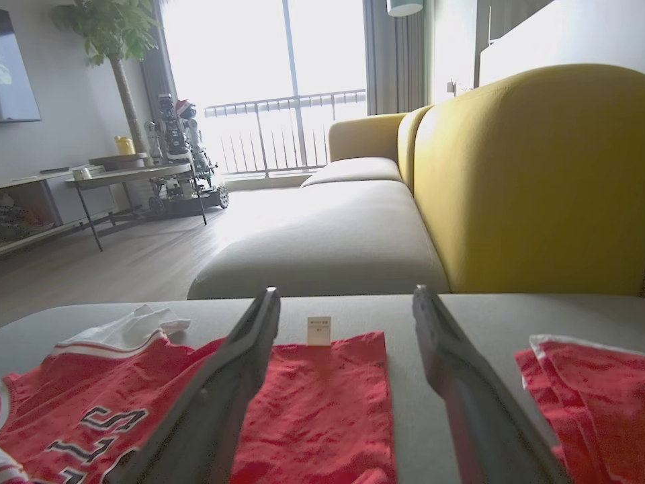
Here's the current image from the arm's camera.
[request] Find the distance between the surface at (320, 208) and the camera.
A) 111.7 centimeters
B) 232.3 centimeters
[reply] A)
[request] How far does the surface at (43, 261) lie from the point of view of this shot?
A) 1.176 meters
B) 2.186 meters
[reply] B)
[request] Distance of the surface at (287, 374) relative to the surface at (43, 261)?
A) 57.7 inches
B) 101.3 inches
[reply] B)
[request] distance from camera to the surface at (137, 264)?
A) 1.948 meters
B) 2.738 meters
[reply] A)
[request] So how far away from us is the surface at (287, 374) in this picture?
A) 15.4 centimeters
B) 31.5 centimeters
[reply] B)
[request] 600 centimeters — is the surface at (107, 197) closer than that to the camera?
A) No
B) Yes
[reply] B)
